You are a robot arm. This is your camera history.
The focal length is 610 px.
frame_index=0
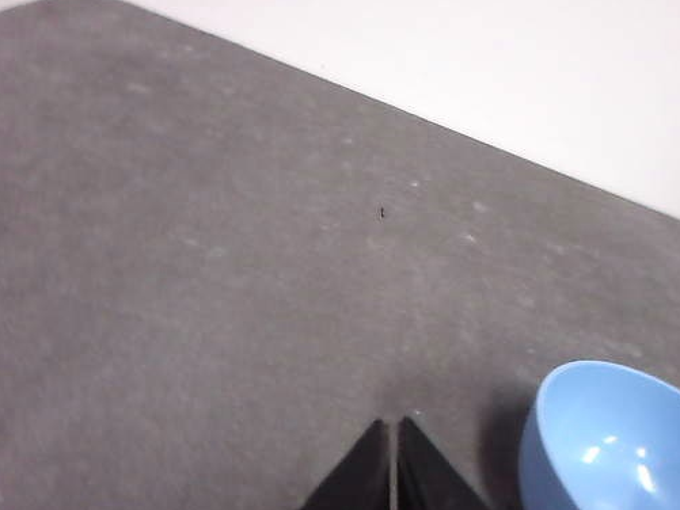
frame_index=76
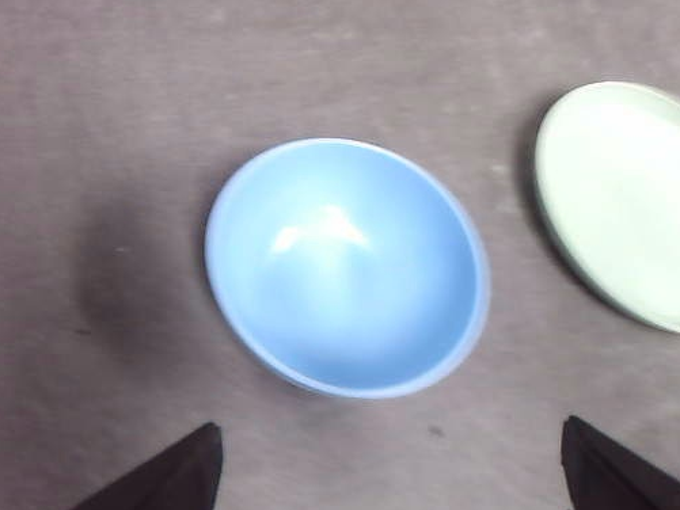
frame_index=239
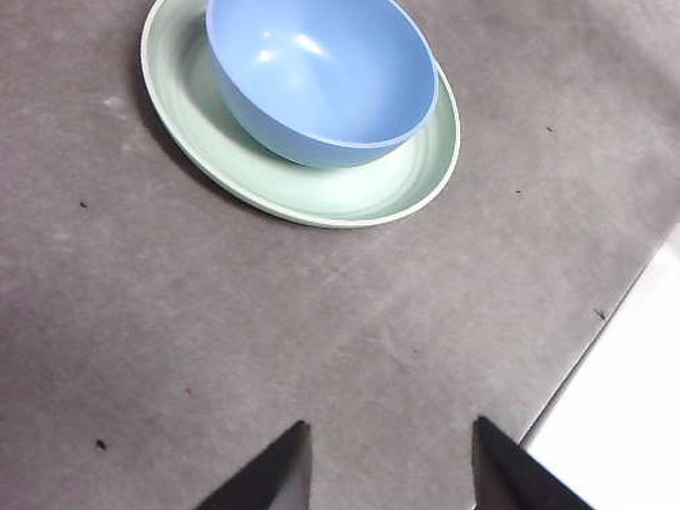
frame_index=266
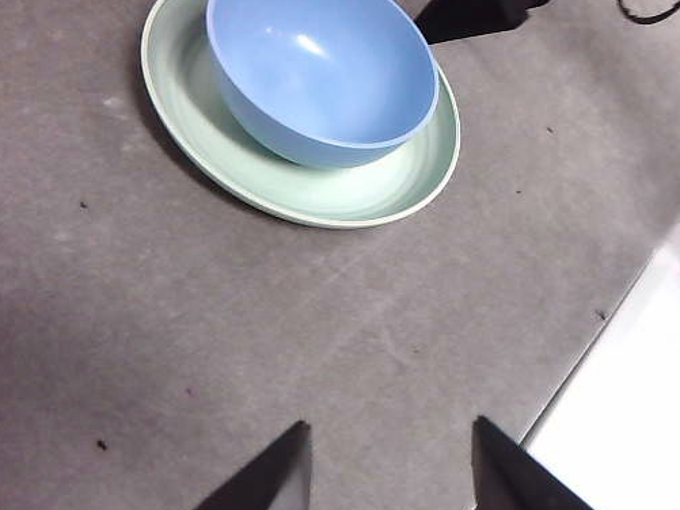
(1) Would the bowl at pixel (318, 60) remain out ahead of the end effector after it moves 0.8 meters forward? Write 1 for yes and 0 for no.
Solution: 0
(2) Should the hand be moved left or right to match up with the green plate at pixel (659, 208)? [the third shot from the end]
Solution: right
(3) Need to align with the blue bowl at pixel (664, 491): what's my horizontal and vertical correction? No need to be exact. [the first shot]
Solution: right 0.13 meters and down 0.13 meters
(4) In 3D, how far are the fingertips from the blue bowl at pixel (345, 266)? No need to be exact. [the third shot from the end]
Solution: 0.23 meters
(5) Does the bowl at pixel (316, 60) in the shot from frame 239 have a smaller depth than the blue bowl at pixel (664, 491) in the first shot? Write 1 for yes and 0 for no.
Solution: 0
